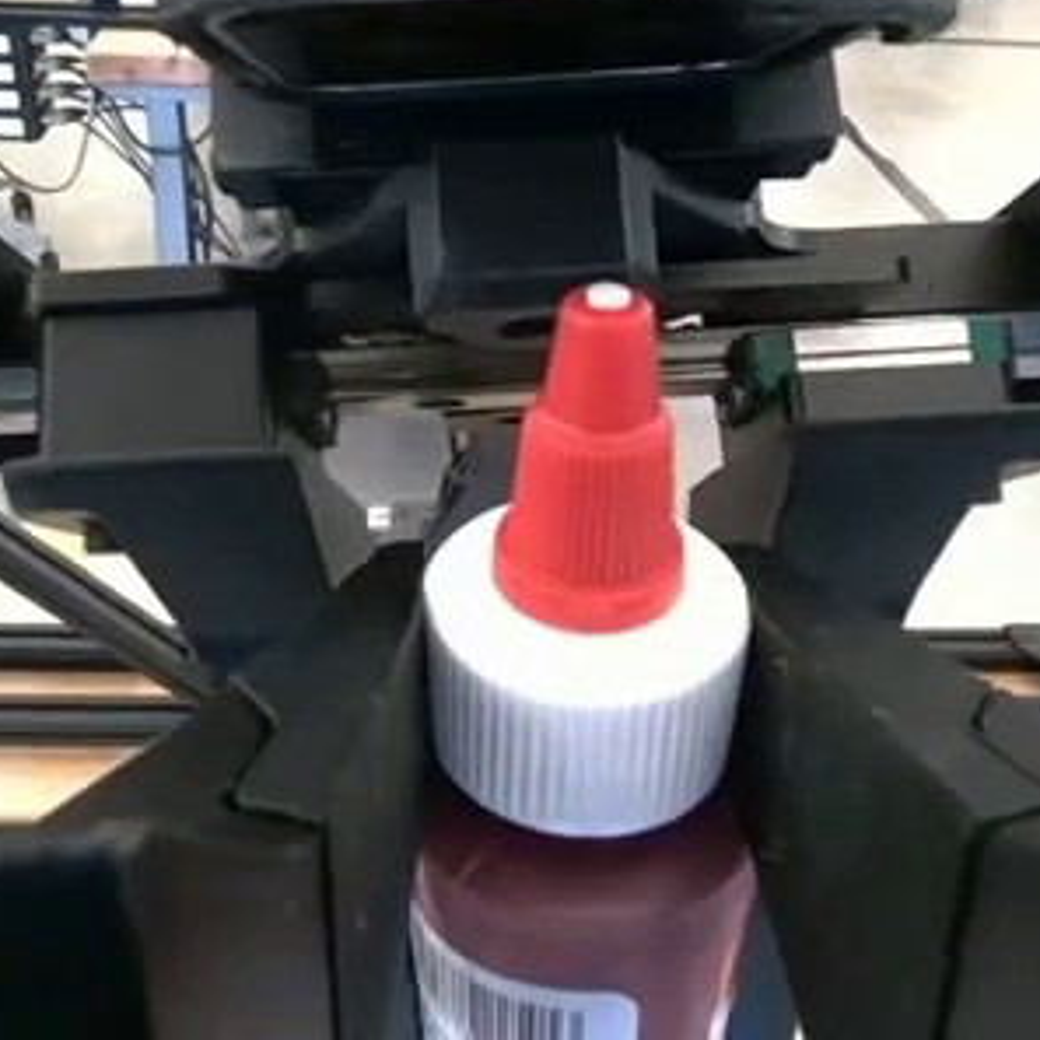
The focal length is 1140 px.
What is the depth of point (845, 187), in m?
3.50
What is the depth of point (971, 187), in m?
3.55
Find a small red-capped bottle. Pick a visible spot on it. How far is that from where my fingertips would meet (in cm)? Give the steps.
Where the fingertips would meet: at (586, 595), depth ≈ 10.9 cm
Small red-capped bottle: at (586, 870), depth ≈ 8.9 cm
Forward = object depth - fingertip depth = 8.9 - 10.9 = -2.0 cm
Right of the fingertips ≈ -0.2 cm
Down from the fingertips ≈ 1.8 cm
Total distance = sqrt(forward^2 + right^2 + down^2) = sqrt((-2.0)^2 + (-0.2)^2 + 1.8^2) = 2.7 cm
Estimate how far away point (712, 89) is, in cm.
10.4
